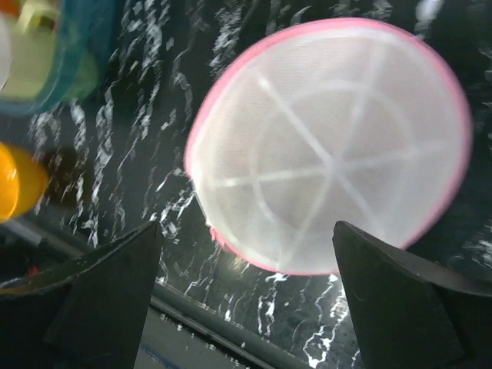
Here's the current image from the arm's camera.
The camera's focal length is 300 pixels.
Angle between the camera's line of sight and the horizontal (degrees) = 65
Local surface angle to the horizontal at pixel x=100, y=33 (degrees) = 66
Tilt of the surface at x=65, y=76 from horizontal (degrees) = 82
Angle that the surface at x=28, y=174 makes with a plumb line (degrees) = 23
